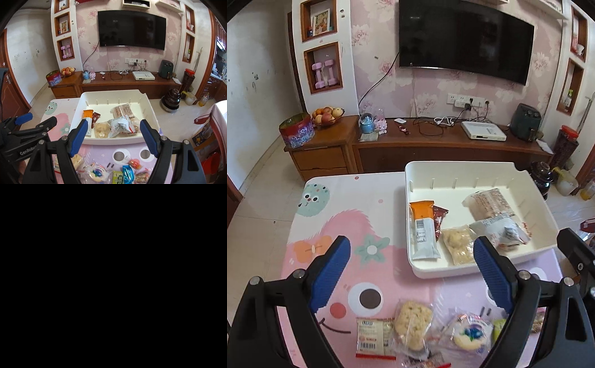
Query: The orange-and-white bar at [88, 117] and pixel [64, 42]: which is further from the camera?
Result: Pixel [64, 42].
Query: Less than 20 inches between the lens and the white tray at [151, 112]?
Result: Yes.
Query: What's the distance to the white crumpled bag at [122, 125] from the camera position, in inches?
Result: 11.2 inches.
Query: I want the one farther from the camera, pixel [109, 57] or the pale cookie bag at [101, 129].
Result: Pixel [109, 57].
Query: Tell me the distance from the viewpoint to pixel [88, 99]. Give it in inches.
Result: 17.8 inches.
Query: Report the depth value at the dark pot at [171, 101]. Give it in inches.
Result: 44.1 inches.
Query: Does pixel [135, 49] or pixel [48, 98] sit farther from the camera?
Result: Pixel [48, 98].
